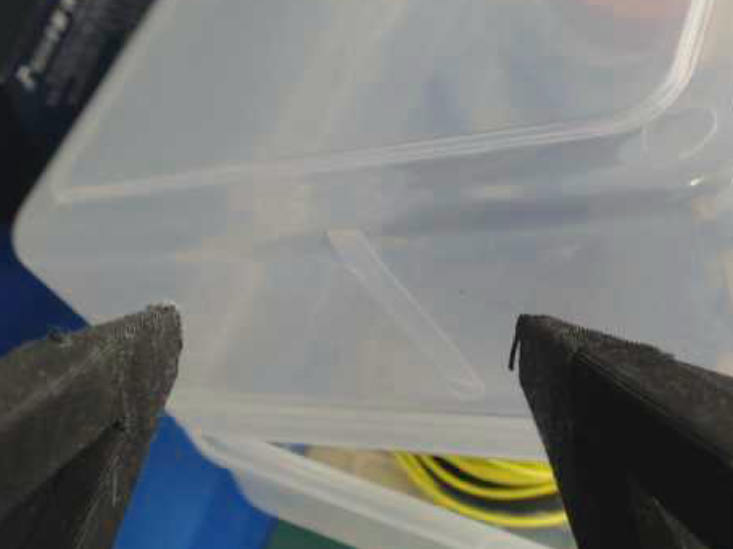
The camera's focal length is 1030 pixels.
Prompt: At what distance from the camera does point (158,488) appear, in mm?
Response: 339

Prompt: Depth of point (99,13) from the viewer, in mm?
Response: 347

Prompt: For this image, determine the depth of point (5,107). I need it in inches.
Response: 12.1

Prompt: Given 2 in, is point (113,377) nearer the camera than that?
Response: No

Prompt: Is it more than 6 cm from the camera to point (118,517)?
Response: Yes

